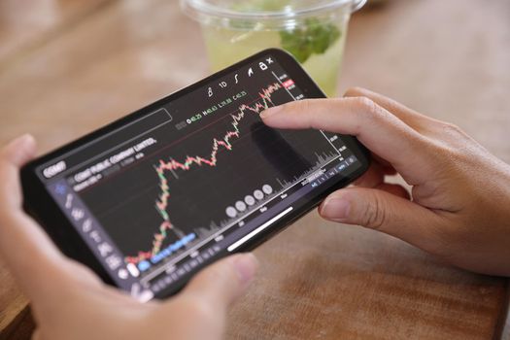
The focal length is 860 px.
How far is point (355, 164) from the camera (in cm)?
45.0
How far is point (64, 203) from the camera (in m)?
0.39
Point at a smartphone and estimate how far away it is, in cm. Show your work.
Position in the image: (187, 177)
Endpoints: (48, 232), (351, 136)
Span in pixels = √((351 − 48)² + (232 − 136)²) = 318 px
Real span ≈ 15.2 cm
Distance from the camera = focal length × real span ÷ span in pixels = 860 × 15.2 ÷ 318 = 41.1 cm
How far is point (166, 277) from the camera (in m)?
0.39
